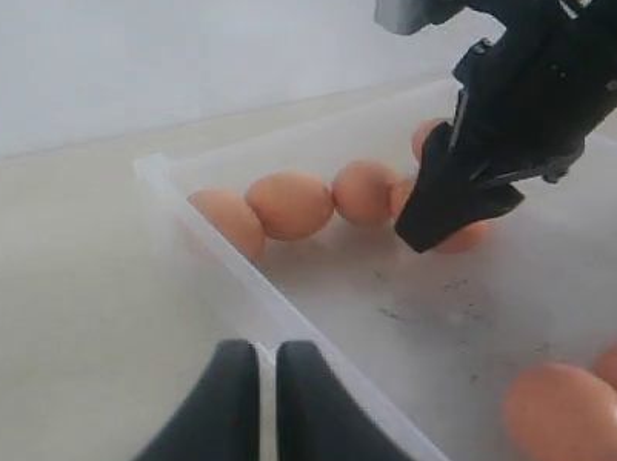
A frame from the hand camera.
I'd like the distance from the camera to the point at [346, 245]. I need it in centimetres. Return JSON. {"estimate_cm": 47.7}
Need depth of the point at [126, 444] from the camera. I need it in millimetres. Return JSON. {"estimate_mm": 358}
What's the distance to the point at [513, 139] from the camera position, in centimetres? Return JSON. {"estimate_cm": 36.2}
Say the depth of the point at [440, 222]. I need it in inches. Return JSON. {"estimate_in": 16.4}
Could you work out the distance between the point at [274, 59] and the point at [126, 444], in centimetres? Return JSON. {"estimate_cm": 42.1}
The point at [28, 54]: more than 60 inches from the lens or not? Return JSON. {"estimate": false}
